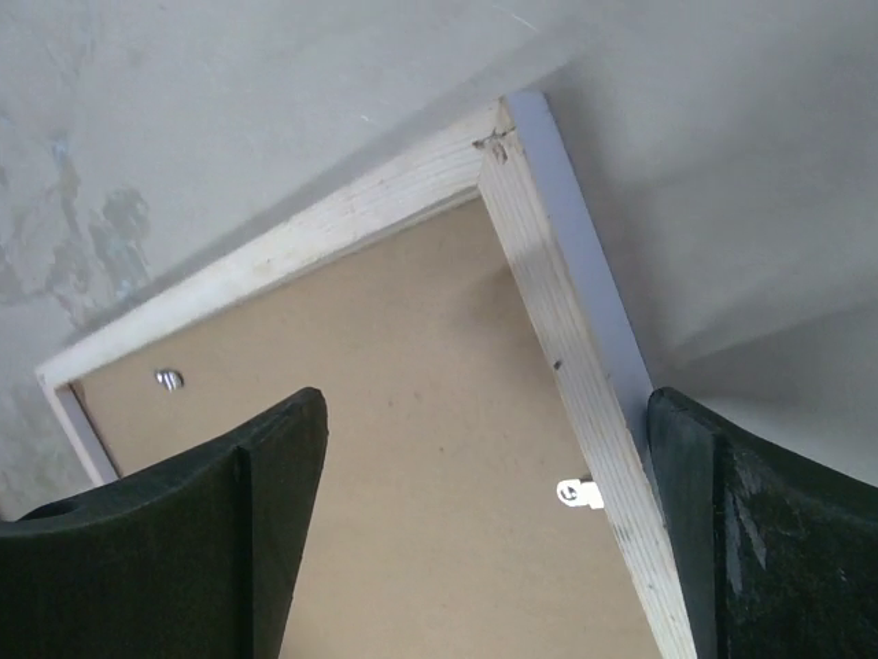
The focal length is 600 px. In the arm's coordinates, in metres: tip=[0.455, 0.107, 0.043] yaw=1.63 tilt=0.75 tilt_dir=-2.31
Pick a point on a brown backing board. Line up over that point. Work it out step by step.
Brown backing board: pixel (458, 569)
Going straight down, the gripper lands at: (532, 367)
Offset right in the picture: about -0.029 m
Offset up in the picture: about -0.088 m
Picture right, in the arm's axes = (cos(yaw), sin(yaw)) = (cos(1.63), sin(1.63)) = (-0.059, 0.998)
Picture up, in the arm's axes = (-sin(yaw), cos(yaw)) = (-0.998, -0.059)
Move = offset right * picture right + offset up * picture up = -0.029 * (-0.059, 0.998) + (-0.088) * (-0.998, -0.059) = (0.090, -0.024) m
Goal = tip + move = (0.455, 0.107) + (0.090, -0.024) = (0.545, 0.083) m
Length of the move = sqrt(0.090^2 + (-0.024)^2) = 0.093 m
Lined up already (within 0.02 m)? 0.093 >= 0.02, so no
